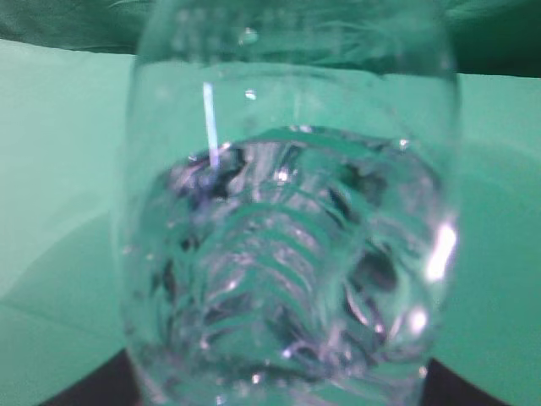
What's the depth of the spot at pixel (493,19) in this frame, in centimeters? Answer: 38.4cm
distance camera the spot at pixel (487,364)
Answer in centimeters. Answer: 16.5cm
Tell me how far into the scene the spot at pixel (511,172) sits, measured from the camera. Answer in centimeters. Answer: 26.1cm
Could you estimate how far the spot at pixel (461,24) is from the camera, in centimeters? Answer: 39.6cm
Can you tell how far the spot at pixel (81,222) is from the camera, in centimeters? Answer: 26.6cm
How much distance separates the camera from the spot at pixel (27,294), in centimeters? Answer: 22.1cm
How far do you reckon the spot at pixel (27,294) is from the spot at pixel (511,172), in centimeters? Answer: 29.0cm
